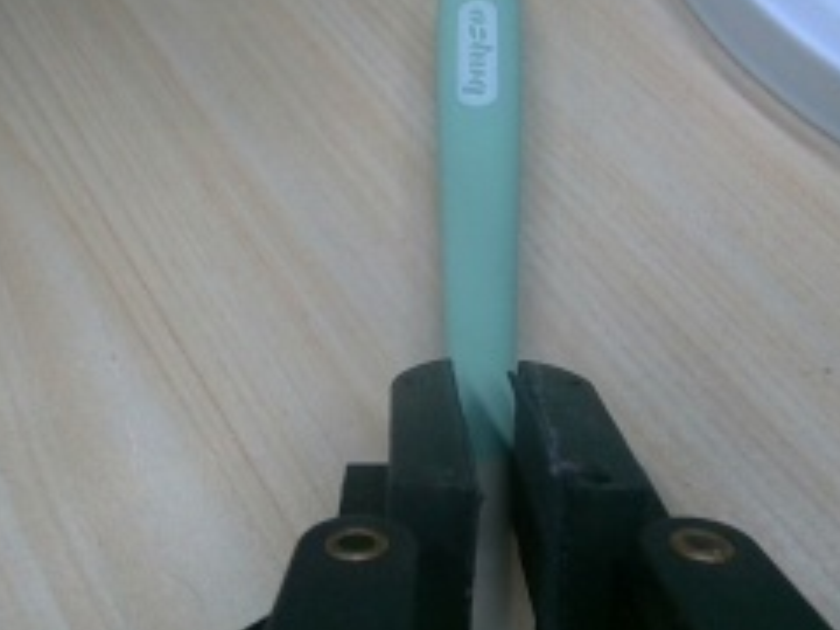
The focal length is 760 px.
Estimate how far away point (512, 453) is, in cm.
9.2
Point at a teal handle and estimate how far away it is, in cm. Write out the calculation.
Location: (477, 68)
Endpoints: (442, 208), (516, 208)
Span in pixels = 516 − 442 = 74 px
True span ≈ 1.1 cm
Distance from the camera = focal length × true span ÷ span in pixels = 760 × 1.1 ÷ 74 = 11.3 cm
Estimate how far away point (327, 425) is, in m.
0.123
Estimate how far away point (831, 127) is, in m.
0.137
